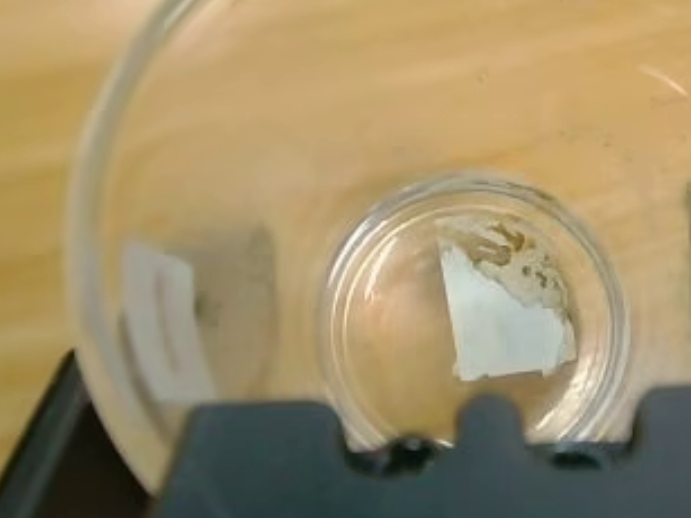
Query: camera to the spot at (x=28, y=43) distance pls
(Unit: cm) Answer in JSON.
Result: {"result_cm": 17.5}
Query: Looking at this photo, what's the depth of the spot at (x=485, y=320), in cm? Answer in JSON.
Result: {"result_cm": 13.8}
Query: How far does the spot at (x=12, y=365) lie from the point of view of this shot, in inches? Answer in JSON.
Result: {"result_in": 6.1}
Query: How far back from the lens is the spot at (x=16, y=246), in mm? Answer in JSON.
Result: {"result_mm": 162}
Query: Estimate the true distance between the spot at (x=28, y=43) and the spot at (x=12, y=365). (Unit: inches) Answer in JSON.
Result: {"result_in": 3.0}
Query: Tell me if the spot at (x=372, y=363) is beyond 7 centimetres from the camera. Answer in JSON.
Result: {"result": true}
